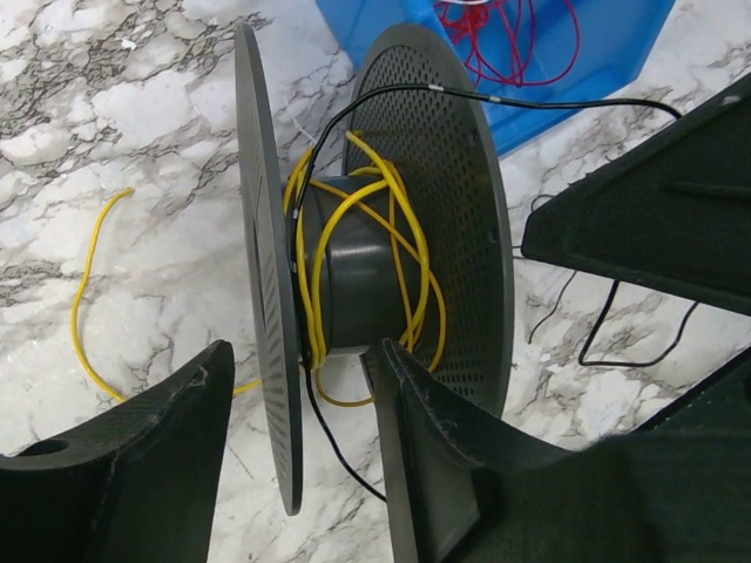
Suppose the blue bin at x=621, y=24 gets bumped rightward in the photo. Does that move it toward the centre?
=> no
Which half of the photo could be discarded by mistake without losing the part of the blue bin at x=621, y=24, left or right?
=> left
